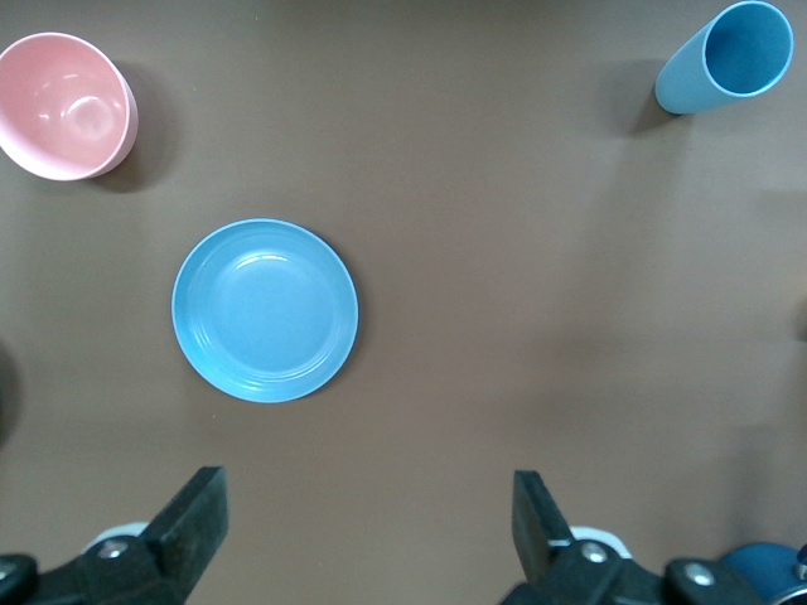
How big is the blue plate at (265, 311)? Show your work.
Actual size ≈ 20.0 cm
Edges: (172, 310), (358, 310)
Apparent size = 358 − 172 = 186 px
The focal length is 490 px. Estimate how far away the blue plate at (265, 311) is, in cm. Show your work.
Depth = focal length × actual size / apparent size = 490 × 20.0 / 186 = 52.7 cm
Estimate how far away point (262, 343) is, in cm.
54.0
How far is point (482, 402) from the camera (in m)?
0.553
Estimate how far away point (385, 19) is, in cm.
50.4
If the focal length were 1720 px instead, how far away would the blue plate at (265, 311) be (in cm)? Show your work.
Depth = focal length × actual size / apparent size = 1720 × 20.0 / 186 = 184.9 cm
